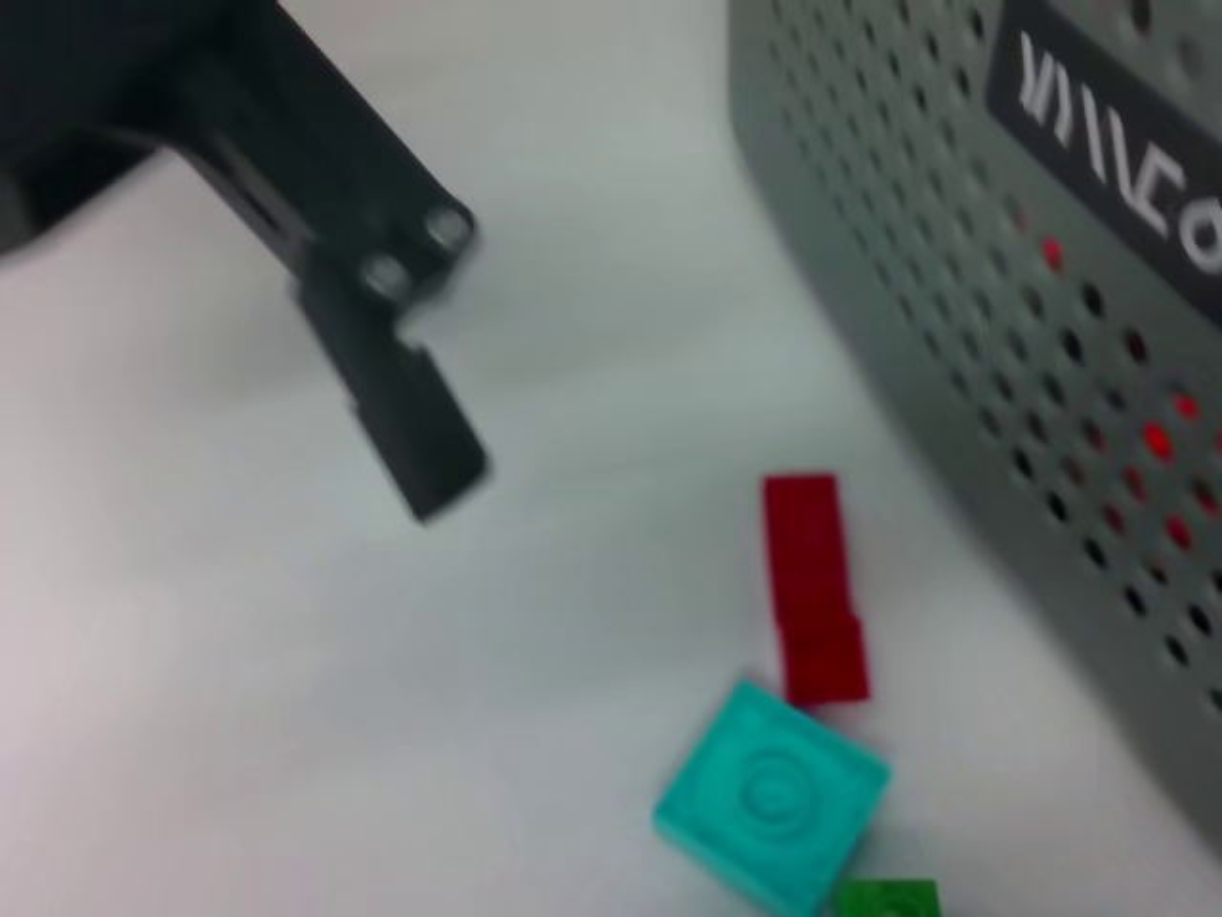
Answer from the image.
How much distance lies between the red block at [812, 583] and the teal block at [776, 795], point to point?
4.4 centimetres

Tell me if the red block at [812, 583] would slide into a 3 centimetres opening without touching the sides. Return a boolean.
true

